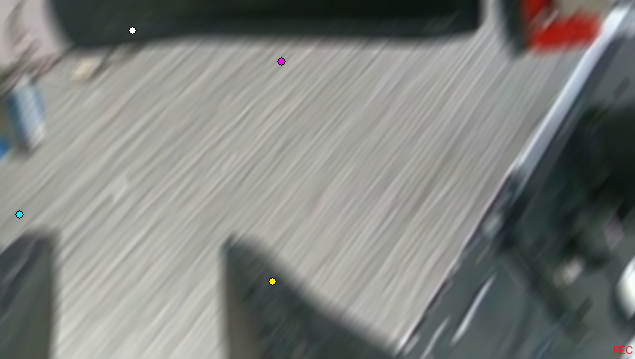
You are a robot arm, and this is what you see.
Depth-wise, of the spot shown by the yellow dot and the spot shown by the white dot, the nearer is the spot shown by the yellow dot.
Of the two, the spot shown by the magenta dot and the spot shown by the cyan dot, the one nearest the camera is the spot shown by the cyan dot.
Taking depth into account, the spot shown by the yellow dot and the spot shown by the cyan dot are 0.149 m apart.
